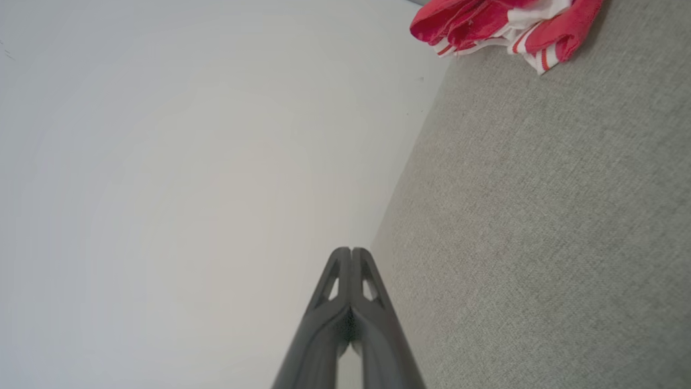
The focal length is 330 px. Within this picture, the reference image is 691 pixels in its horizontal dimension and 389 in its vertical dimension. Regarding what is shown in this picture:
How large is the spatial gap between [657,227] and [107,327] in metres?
0.801

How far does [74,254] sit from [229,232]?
270 millimetres

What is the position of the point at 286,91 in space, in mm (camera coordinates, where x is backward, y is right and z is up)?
(-530, -94, 165)

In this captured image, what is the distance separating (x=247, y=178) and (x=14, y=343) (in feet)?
1.839

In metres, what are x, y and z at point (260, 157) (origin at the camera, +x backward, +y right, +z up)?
(-0.557, -0.141, 0.062)

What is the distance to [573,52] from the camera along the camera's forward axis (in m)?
0.164

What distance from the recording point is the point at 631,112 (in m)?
0.136

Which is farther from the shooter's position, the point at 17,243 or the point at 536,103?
the point at 17,243

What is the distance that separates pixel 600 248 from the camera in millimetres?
137

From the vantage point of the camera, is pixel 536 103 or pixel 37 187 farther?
pixel 37 187

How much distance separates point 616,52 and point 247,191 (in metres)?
0.518

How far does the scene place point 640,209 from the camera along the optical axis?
0.408ft

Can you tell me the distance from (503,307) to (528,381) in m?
0.037

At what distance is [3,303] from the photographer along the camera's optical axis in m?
0.568

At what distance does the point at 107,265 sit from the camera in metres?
0.581

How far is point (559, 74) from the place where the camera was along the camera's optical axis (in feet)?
0.588

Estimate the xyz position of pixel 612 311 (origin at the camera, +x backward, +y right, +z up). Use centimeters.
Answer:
(-12.6, 10.6, -4.6)

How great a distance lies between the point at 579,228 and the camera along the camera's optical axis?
0.483 feet

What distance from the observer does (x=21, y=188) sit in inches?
20.23

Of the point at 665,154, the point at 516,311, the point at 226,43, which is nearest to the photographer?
the point at 665,154

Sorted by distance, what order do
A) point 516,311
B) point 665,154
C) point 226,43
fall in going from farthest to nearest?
1. point 226,43
2. point 516,311
3. point 665,154

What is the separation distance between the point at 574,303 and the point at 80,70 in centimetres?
63.2
